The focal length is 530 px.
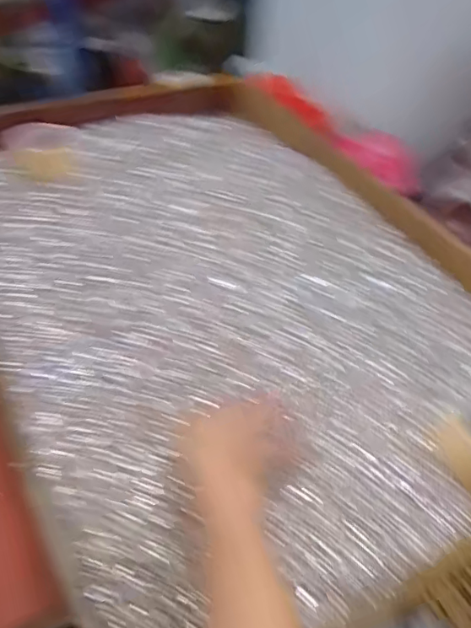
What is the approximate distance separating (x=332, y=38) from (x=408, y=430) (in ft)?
3.370

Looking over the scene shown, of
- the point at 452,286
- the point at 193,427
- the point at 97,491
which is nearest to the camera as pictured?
the point at 97,491

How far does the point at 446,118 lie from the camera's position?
1.222m

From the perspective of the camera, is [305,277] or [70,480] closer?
[70,480]

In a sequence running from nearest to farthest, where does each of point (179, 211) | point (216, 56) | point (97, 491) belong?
point (97, 491) < point (179, 211) < point (216, 56)

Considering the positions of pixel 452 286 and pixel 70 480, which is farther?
pixel 452 286

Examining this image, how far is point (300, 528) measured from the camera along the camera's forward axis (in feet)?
1.628

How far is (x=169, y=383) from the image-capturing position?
1.996 feet

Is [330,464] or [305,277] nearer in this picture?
[330,464]

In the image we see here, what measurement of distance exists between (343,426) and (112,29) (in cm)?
261.9

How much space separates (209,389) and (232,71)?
86.1 centimetres

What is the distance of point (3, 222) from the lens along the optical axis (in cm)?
79.6

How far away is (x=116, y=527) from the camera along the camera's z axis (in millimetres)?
488

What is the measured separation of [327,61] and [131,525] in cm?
120.2

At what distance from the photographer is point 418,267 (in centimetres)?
75.5

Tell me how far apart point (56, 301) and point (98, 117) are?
18.30 inches

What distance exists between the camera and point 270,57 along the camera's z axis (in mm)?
1401

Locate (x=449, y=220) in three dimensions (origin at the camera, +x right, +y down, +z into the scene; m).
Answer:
(0.403, -0.176, 0.986)

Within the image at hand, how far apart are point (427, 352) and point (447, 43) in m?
0.826

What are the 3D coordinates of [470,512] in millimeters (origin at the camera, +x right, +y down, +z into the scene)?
(226, 190, 501)

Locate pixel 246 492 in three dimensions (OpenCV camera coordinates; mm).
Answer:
(11, 176, 516)

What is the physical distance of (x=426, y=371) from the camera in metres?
0.640

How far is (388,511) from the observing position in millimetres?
509
